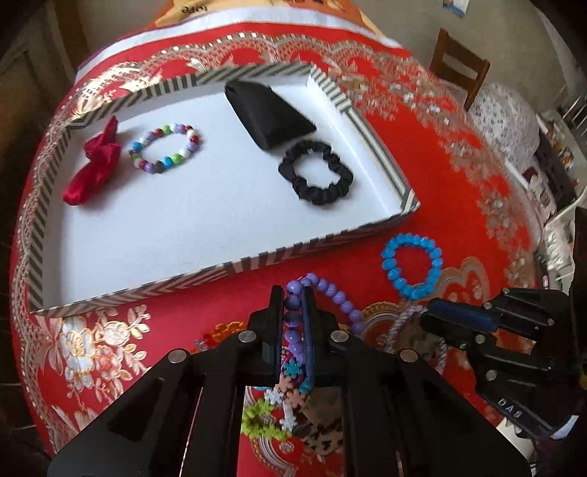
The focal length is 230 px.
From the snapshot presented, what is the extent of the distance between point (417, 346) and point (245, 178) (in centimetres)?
19.1

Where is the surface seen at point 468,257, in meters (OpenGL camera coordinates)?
(0.195, -0.018, -0.192)

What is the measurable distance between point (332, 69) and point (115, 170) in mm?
340

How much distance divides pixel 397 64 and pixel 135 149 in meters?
0.499

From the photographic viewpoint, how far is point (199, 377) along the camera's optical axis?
0.064 meters

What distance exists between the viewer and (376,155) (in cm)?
18.5

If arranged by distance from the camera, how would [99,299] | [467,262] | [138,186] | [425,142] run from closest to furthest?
[99,299], [138,186], [467,262], [425,142]

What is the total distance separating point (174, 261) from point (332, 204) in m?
0.133

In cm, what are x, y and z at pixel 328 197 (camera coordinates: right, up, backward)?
(3.0, 3.4, -17.6)

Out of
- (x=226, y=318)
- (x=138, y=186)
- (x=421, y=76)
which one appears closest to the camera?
(x=226, y=318)

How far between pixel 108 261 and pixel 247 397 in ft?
0.488

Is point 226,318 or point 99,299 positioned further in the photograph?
point 226,318

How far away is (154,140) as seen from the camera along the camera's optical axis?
185mm

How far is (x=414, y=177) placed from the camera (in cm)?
21.8

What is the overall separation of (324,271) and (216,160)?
0.434 ft

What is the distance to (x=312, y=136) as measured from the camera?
212 millimetres

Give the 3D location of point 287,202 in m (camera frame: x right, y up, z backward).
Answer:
(-0.002, 0.031, -0.180)

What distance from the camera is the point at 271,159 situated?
0.635ft

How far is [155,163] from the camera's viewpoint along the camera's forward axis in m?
0.169

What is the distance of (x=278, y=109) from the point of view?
180 millimetres

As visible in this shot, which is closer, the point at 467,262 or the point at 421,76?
the point at 467,262

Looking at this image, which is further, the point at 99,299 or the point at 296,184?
the point at 296,184

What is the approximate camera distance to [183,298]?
0.468 feet
